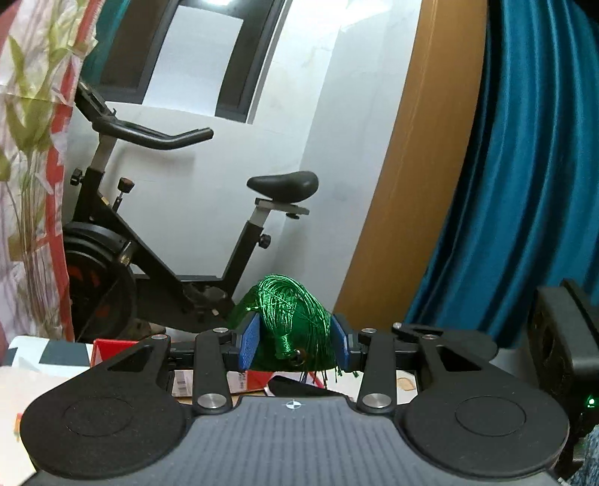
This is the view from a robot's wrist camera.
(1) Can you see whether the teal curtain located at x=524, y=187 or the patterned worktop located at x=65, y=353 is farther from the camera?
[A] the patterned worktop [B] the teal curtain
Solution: B
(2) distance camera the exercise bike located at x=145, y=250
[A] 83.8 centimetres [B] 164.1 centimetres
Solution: A
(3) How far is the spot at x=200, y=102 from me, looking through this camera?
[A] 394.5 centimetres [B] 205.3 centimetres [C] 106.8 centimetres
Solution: C
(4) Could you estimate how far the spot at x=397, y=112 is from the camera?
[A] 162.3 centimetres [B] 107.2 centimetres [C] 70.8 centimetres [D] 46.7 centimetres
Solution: C
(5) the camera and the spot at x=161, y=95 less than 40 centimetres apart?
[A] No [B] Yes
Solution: A
